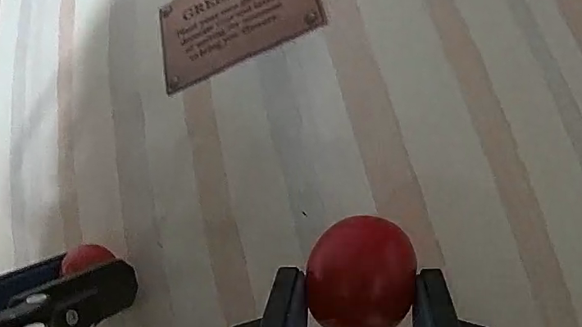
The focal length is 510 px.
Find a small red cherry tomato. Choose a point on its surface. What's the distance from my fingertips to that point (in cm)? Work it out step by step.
Where the fingertips would meet: at (362, 294), depth ~ 12.9 cm
Small red cherry tomato: at (363, 261), depth ~ 11.4 cm
Forward = object depth - fingertip depth = 11.4 - 12.9 = -1.5 cm
Right of the fingertips ~ 0.0 cm
Down from the fingertips ~ -1.2 cm
Total distance = sqrt(forward**2 + right**2 + down**2) = sqrt((-1.5)**2 + 0.0**2 + (-1.2)**2) = 1.9 cm
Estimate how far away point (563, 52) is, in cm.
15.5
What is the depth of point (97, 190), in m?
0.195
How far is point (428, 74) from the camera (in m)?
0.167
